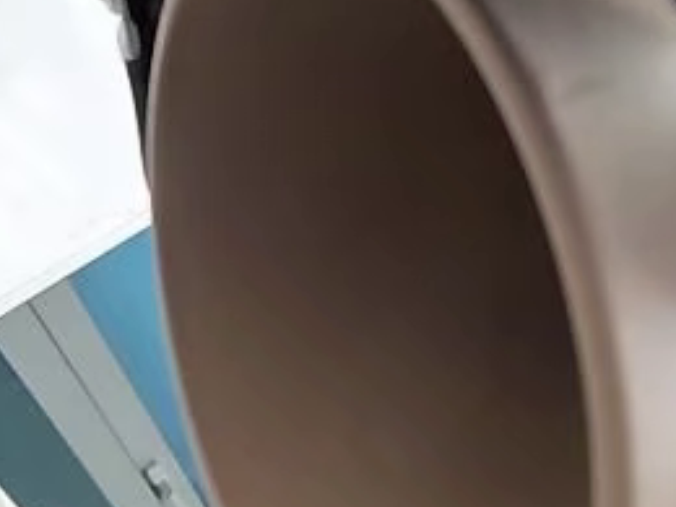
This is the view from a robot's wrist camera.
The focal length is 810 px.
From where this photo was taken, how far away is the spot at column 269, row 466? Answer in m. 0.128 m
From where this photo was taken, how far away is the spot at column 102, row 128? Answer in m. 0.875 m
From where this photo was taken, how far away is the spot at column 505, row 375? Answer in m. 0.137 m
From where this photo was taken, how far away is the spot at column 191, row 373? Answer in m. 0.132 m
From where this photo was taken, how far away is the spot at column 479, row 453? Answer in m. 0.129 m
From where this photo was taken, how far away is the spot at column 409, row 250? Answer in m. 0.142 m
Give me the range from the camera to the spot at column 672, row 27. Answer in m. 0.077 m
